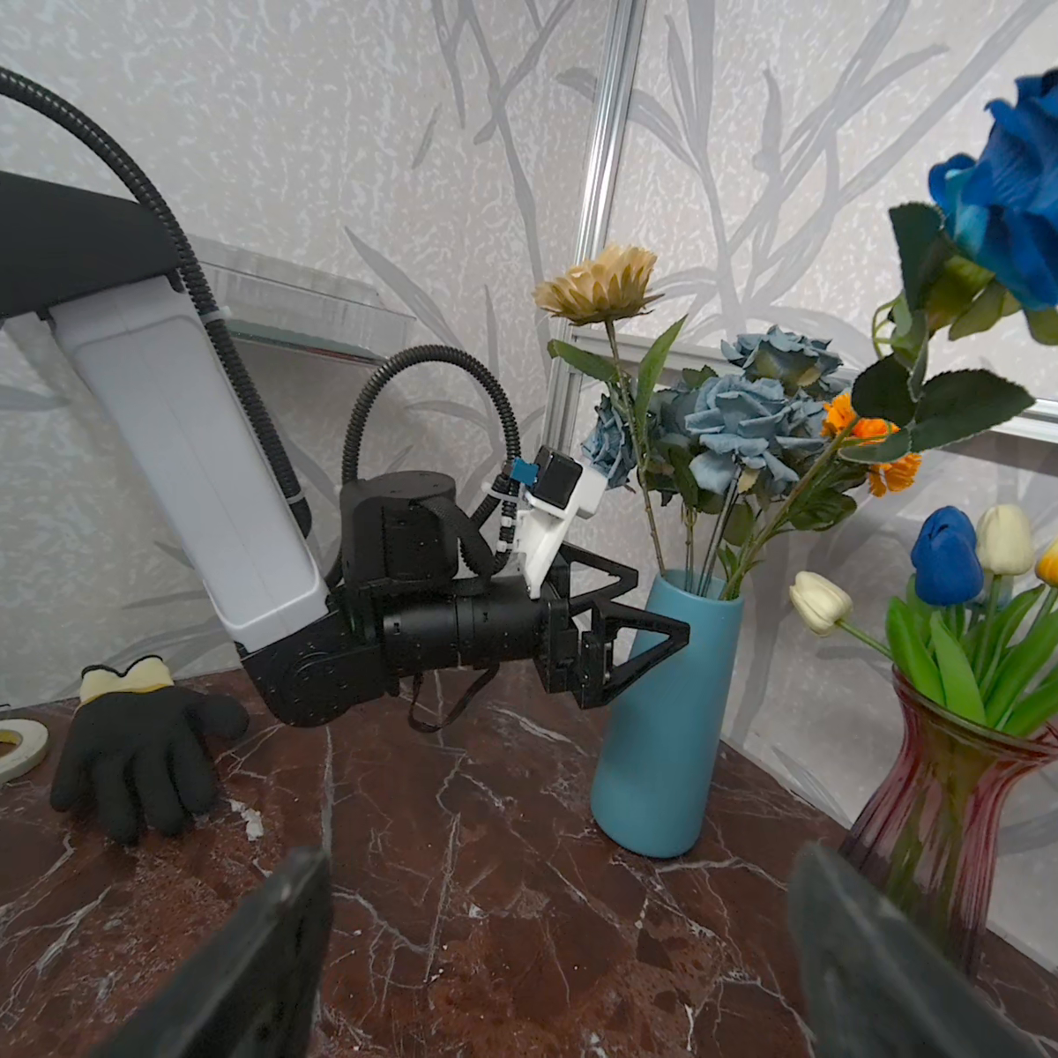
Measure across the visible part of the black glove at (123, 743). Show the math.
Actual span ≈ 12.7 cm
Endpoints: (72, 722), (216, 783)
Apparent span = √((216 − 72)² + (783 − 722)²) = 156 px
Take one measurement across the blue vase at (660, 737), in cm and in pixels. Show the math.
Actual span ≈ 21.2 cm
Endpoints: (637, 853), (690, 592)
Apparent span = √((690 − 637)² + (853 − 592)²) = 266 px
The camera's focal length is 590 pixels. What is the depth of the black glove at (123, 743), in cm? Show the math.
Depth = focal length × actual span / apparent span = 590 × 12.7 / 156 = 48.0 cm
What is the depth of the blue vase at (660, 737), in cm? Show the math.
Depth = focal length × actual span / apparent span = 590 × 21.2 / 266 = 47.0 cm
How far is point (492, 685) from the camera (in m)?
0.702
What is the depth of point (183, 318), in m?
0.269
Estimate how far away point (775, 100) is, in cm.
64.7
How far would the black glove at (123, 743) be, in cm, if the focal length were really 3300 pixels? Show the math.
Depth = focal length × actual span / apparent span = 3300 × 12.7 / 156 = 268.7 cm
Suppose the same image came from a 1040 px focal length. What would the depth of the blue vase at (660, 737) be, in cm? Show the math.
Depth = focal length × actual span / apparent span = 1040 × 21.2 / 266 = 82.9 cm
